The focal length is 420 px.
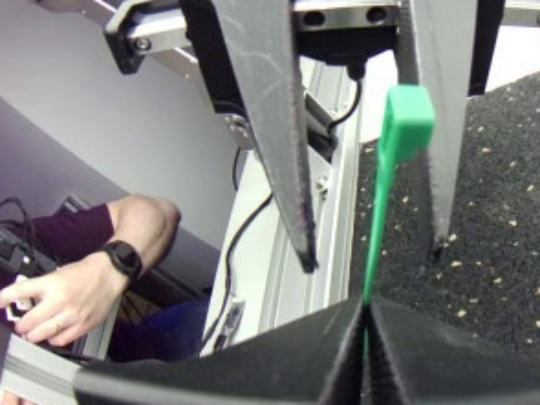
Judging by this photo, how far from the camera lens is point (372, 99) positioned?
0.479 m

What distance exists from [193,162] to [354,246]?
4.024ft

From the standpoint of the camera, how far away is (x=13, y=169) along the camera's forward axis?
131.2 cm

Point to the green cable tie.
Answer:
(379, 207)

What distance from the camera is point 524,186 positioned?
10.25 inches

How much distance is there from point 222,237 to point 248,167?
3.080 ft

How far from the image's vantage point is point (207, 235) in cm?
150.8

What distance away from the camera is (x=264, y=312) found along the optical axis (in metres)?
0.369

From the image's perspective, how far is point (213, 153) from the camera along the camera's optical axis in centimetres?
158.2

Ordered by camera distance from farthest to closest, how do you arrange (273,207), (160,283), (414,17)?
(160,283) > (273,207) > (414,17)

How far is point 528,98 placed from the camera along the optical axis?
0.970ft

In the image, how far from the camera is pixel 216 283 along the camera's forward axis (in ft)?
1.745

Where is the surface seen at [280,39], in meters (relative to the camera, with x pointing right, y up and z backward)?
(0.001, 0.038, -0.094)

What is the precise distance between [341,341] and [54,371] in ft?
0.624

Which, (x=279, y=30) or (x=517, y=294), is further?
(x=517, y=294)

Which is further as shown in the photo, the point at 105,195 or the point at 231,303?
the point at 105,195

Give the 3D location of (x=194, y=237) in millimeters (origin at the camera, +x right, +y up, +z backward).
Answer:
(-272, -123, -1478)
